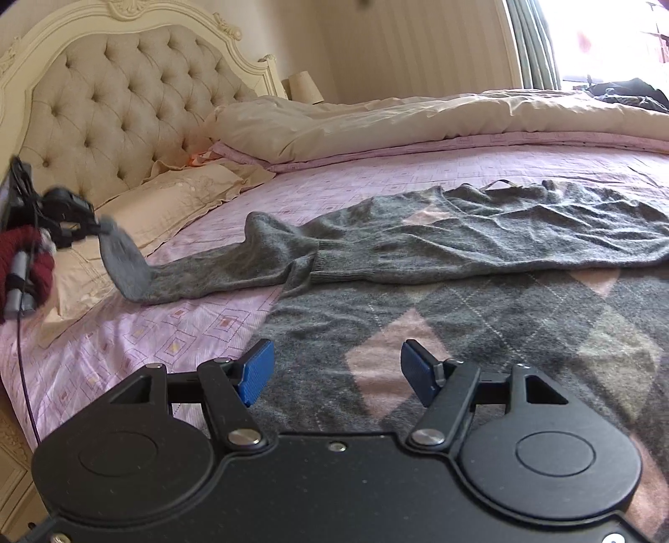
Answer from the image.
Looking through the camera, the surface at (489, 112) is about 587 mm away.
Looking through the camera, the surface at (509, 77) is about 1467 mm away.
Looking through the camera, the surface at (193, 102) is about 1020 mm away.
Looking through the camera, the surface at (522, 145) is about 568 mm away.
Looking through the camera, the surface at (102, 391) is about 213 mm away.
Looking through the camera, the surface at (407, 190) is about 449 mm away.
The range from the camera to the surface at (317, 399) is 169 mm.
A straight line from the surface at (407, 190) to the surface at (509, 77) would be 1809 mm long.
